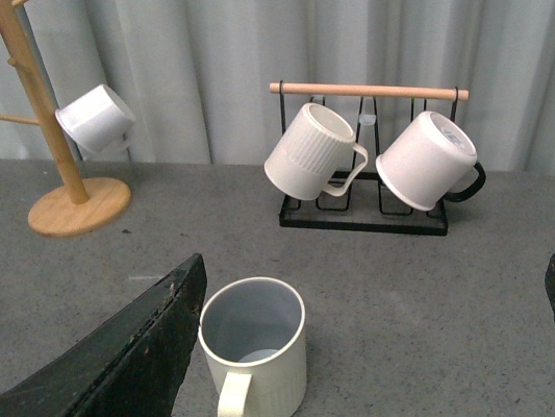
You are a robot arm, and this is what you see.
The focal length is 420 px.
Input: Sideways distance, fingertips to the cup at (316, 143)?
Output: Left by 0.030 m
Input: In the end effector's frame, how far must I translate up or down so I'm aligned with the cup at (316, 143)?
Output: Down by 0.142 m
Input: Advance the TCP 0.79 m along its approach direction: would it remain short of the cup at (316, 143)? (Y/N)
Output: N
